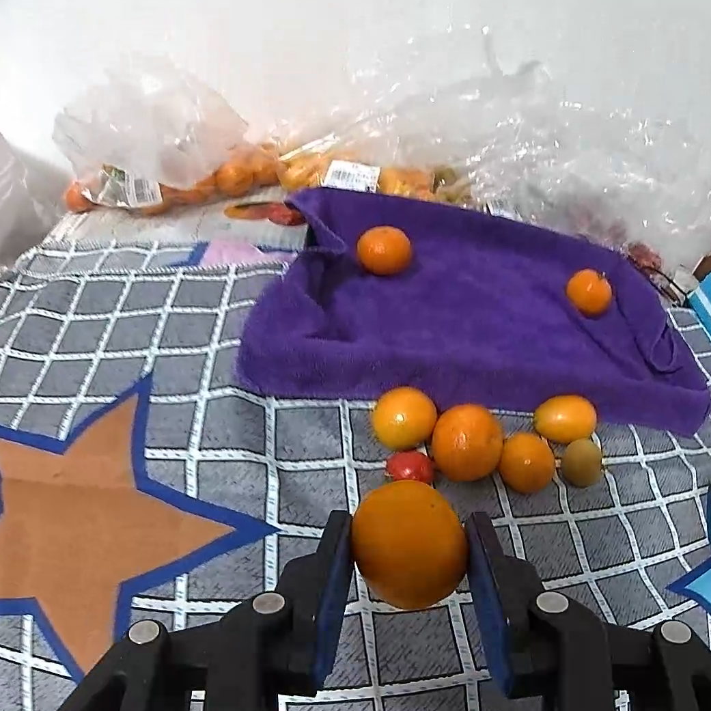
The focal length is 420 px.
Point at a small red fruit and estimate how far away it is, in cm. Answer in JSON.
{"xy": [409, 468], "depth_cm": 20.5}
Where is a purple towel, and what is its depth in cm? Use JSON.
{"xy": [470, 312], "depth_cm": 31.4}
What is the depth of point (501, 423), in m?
0.257
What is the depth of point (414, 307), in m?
0.302
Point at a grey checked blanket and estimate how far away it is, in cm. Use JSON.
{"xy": [156, 326], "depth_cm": 24.1}
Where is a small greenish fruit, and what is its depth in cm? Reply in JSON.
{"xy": [583, 461], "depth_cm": 23.4}
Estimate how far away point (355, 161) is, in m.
0.371
